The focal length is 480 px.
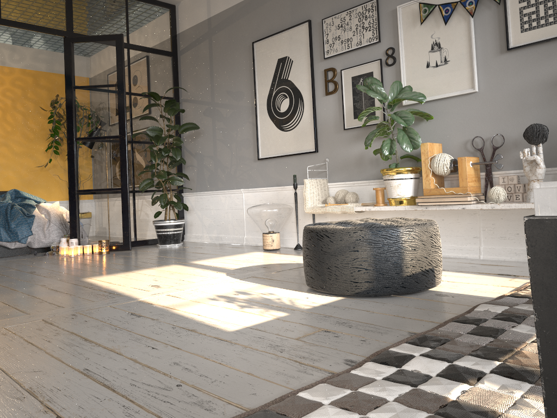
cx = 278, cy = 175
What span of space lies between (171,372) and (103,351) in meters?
0.37

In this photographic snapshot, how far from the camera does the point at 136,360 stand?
156 cm

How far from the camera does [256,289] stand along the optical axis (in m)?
2.63

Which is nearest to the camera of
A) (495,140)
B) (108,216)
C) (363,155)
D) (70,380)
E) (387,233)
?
(70,380)

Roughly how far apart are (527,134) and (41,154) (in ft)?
22.5

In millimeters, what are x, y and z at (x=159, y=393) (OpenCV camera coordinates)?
(-315, 576, 1277)

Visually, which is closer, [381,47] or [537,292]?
[537,292]

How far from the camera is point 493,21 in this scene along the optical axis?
3287 mm

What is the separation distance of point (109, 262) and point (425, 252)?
9.50 ft

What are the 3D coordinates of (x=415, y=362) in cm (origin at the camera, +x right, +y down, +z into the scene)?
(38, 52, 134)

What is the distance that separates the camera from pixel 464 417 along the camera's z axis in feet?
3.30

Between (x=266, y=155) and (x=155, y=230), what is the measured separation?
5.14ft

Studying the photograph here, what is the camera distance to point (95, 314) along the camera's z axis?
2225 mm

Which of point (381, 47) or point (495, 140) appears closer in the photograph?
point (495, 140)

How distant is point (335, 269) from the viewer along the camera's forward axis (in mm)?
2320

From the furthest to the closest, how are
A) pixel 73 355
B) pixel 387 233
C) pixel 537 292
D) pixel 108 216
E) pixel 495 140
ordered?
pixel 108 216, pixel 495 140, pixel 387 233, pixel 73 355, pixel 537 292

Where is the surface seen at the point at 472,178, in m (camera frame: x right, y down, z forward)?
(1.29, 0.01, 3.21)

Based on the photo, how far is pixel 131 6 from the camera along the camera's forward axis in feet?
18.8

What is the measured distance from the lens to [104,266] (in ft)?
13.0

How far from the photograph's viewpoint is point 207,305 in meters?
2.32

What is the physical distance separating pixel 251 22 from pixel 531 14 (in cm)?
283

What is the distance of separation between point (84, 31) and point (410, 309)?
477 cm

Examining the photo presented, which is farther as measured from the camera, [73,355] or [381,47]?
[381,47]
